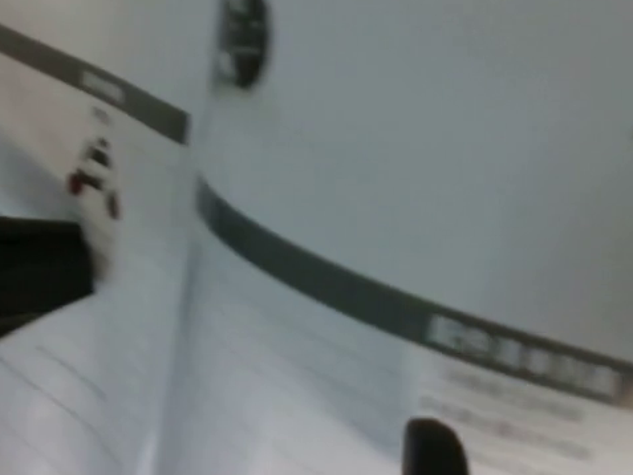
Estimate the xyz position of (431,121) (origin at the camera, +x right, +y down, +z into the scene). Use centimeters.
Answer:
(2.3, -2.3, 16.2)

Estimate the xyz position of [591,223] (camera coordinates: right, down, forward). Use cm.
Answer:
(4.8, -0.2, 14.4)

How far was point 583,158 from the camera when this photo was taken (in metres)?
0.143

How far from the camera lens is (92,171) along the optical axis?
0.248m

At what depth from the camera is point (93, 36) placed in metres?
0.237

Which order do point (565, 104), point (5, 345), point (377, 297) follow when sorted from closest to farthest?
point (565, 104), point (377, 297), point (5, 345)

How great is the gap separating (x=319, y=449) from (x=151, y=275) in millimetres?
75

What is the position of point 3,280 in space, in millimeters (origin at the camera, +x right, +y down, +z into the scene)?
(-91, 13, 232)

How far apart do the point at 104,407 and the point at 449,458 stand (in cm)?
18.3

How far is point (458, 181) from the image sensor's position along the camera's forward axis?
0.524 ft

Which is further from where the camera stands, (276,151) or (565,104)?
(276,151)

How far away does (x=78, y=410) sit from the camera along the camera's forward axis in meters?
0.270

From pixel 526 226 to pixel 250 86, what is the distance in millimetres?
80

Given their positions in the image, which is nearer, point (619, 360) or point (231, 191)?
point (619, 360)

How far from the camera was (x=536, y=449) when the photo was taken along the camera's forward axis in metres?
0.156

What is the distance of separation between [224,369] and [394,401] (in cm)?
5.5

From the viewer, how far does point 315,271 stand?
0.188 metres

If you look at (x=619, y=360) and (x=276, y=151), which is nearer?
(x=619, y=360)

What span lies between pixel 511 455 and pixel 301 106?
0.291 feet

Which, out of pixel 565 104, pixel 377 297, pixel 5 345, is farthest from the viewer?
pixel 5 345

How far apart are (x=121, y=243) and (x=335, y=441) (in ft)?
0.309

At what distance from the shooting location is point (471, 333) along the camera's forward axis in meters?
0.162

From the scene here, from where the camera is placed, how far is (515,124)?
15.0 centimetres
